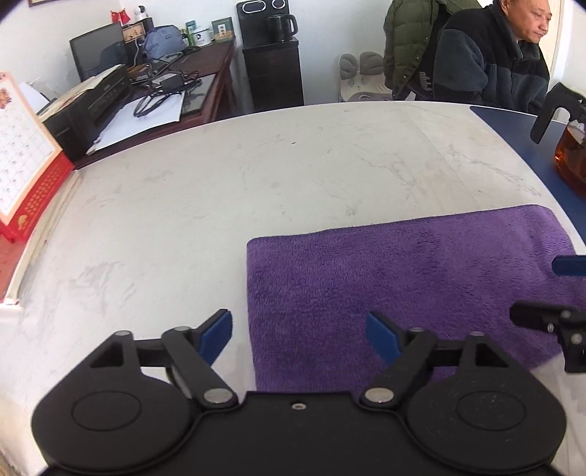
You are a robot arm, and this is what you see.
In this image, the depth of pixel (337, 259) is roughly 21.8 cm.
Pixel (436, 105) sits 38.0 cm from the camera.
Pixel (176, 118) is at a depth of 47.4 cm.
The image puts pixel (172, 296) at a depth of 21.2 cm.
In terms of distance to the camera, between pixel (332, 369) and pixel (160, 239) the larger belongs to pixel (160, 239).
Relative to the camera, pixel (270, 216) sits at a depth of 25.4 cm.
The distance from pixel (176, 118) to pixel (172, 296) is 43.5 cm.
